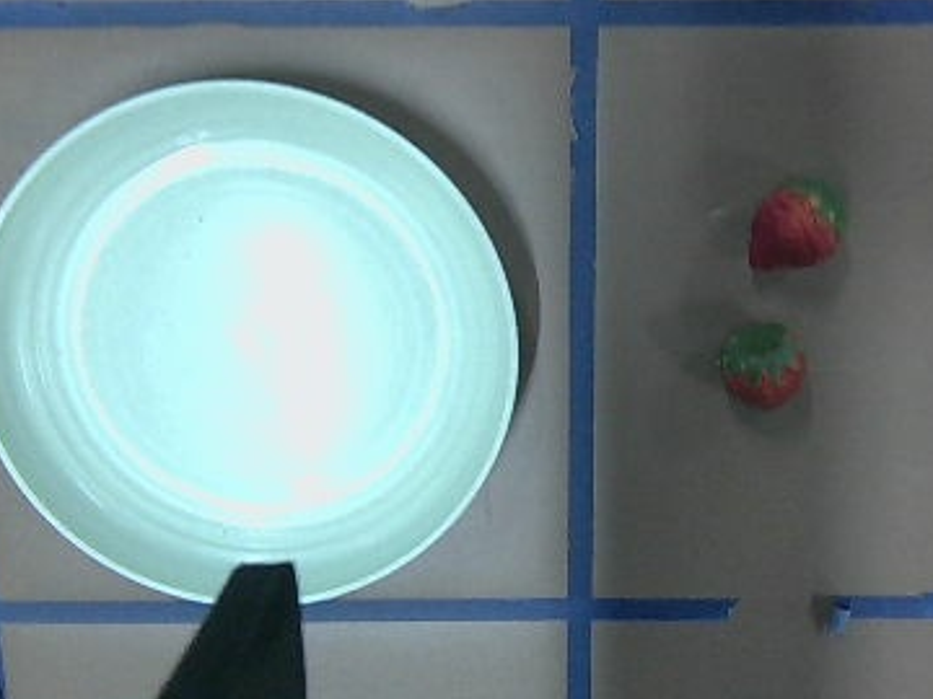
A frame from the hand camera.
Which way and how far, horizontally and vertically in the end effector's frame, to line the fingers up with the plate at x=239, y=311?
Left: 143 mm; down: 26 mm.
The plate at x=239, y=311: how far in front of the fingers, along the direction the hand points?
Approximately 290 mm.
